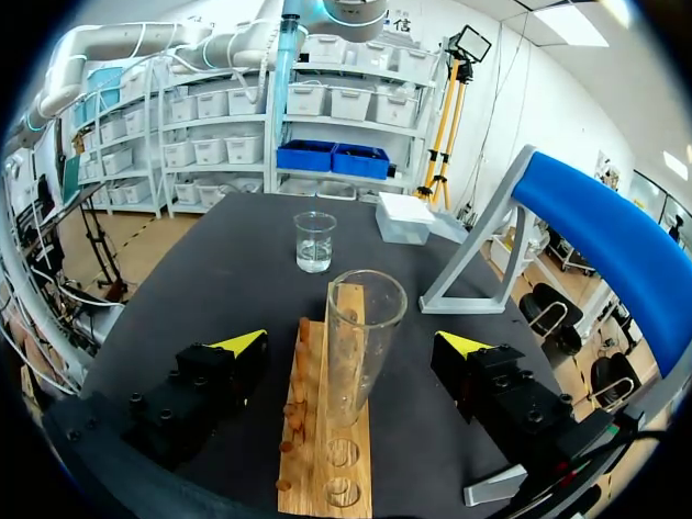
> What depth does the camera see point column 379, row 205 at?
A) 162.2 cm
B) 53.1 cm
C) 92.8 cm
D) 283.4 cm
B
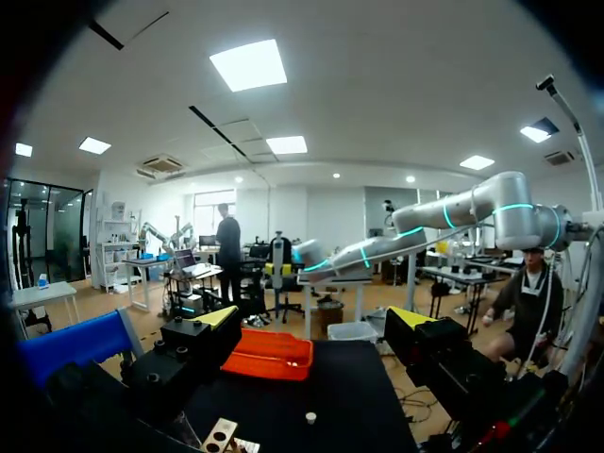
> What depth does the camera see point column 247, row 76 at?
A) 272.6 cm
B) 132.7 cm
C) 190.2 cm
B
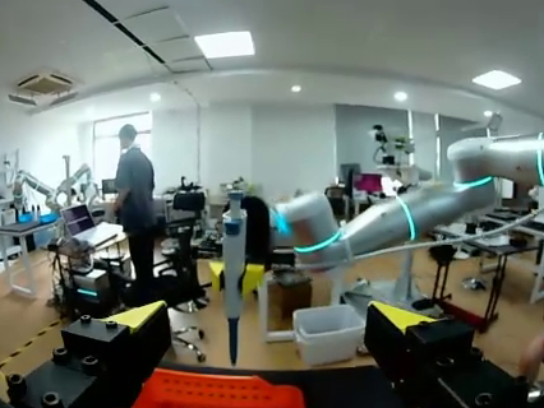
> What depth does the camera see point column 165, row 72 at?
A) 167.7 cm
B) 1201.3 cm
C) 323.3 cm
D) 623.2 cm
C
